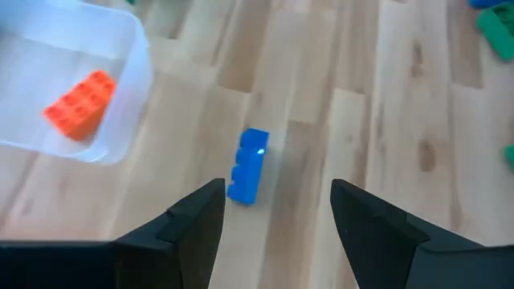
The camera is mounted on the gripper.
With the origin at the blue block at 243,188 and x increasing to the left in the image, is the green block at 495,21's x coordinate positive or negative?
negative

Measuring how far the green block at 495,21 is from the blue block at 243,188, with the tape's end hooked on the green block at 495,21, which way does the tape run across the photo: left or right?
left

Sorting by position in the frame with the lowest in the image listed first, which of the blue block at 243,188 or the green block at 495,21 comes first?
the blue block

